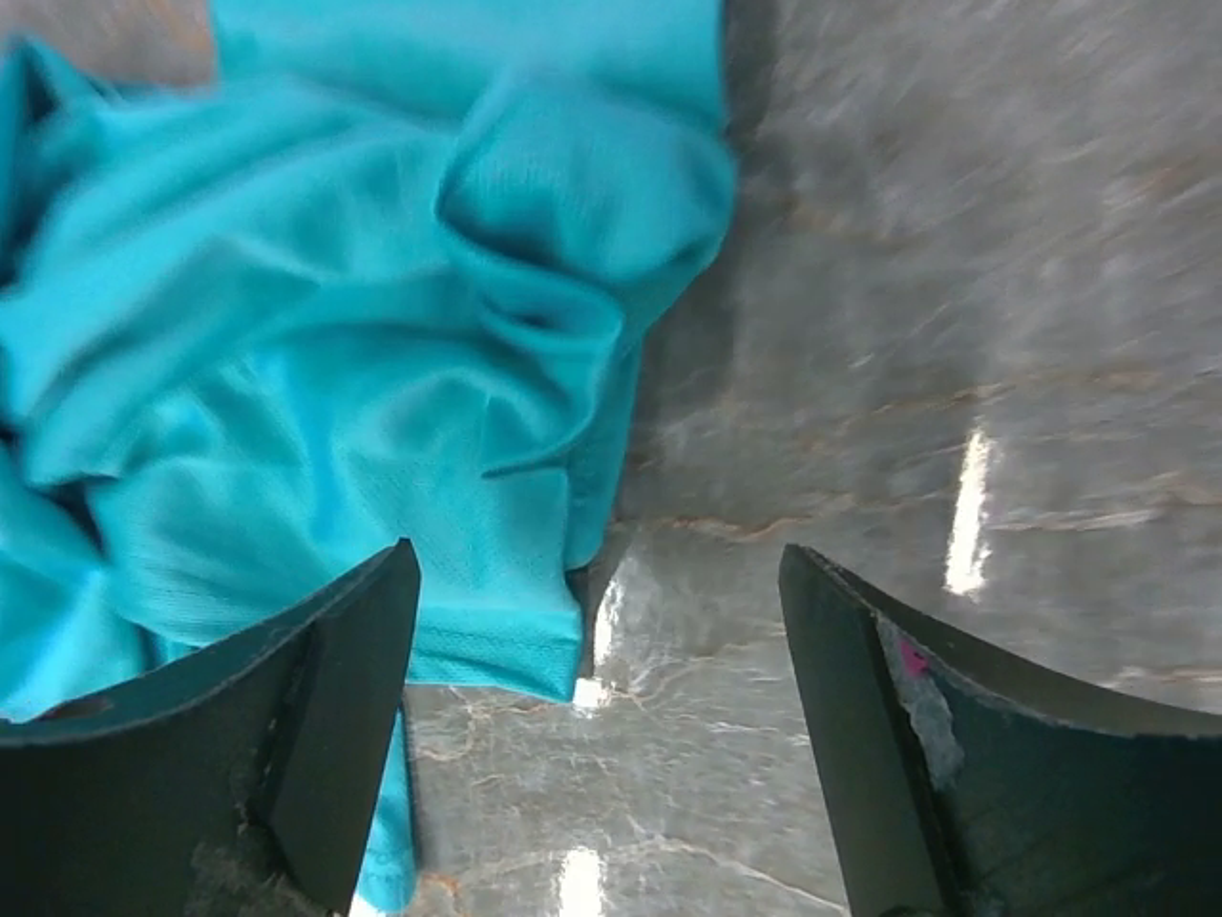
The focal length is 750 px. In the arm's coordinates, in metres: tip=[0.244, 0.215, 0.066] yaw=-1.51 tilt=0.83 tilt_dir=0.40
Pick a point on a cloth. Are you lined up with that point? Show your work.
Cloth: at (333, 297)
Where the gripper would land if it went straight down: (664, 520)
Error right in the picture ≈ -0.072 m
Error up in the picture ≈ 0.056 m
Picture right, in the arm's axes = (cos(yaw), sin(yaw)) = (cos(-1.51), sin(-1.51)) = (0.061, -0.998)
Picture up, in the arm's axes = (-sin(yaw), cos(yaw)) = (0.998, 0.061)
Move = error right · picture right + error up · picture up = -0.072 · (0.061, -0.998) + 0.056 · (0.998, 0.061) = (0.051, 0.075) m
New position = tip + move = (0.244, 0.215) + (0.051, 0.075) = (0.295, 0.290) m
Length of the move = √(0.051² + 0.075²) = 0.091 m
Lined up (within 0.02 m)? 0.091 ≥ 0.02, so no
